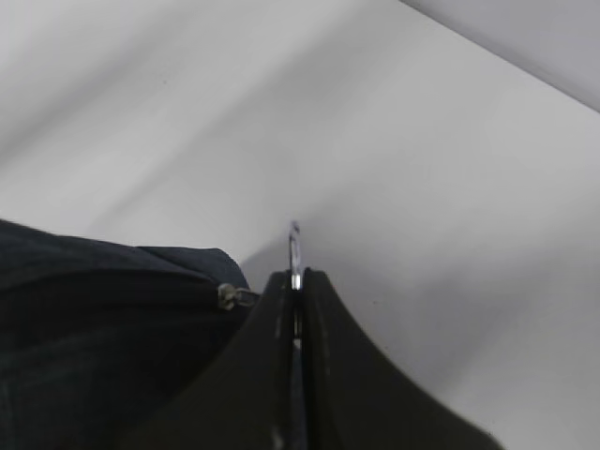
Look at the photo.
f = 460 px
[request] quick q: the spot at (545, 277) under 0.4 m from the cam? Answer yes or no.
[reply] Yes.
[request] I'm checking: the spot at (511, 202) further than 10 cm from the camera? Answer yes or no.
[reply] Yes.
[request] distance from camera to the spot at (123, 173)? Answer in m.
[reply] Approx. 0.336 m.
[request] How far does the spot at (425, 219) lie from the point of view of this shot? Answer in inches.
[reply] Approx. 10.6 in.
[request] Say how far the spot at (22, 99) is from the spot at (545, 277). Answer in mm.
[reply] Approx. 408 mm.
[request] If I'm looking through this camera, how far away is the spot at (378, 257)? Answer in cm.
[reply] Approx. 26.8 cm.
